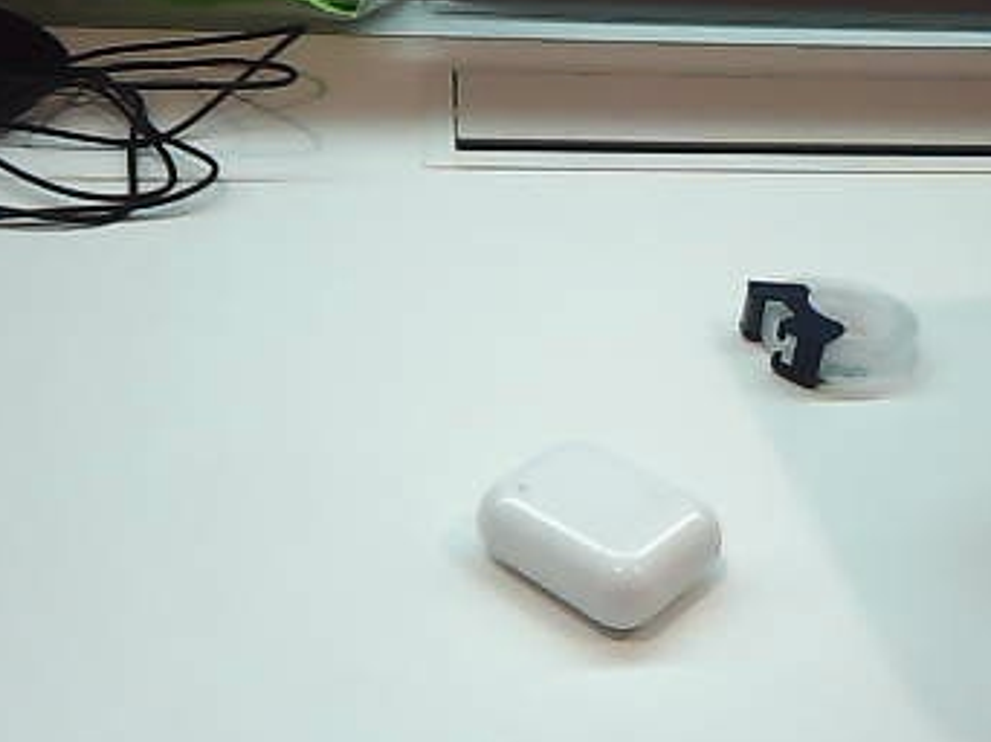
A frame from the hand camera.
What's the small white rounded case seen at (604, 537)'s width?
[1] 2.2 in
[2] 1.4 in

1

Could you estimate how far the small white rounded case seen at (604, 537) is from the camera?
[1] 12.2 in
[2] 7.6 in
[3] 31.6 in
[4] 19.6 in

1

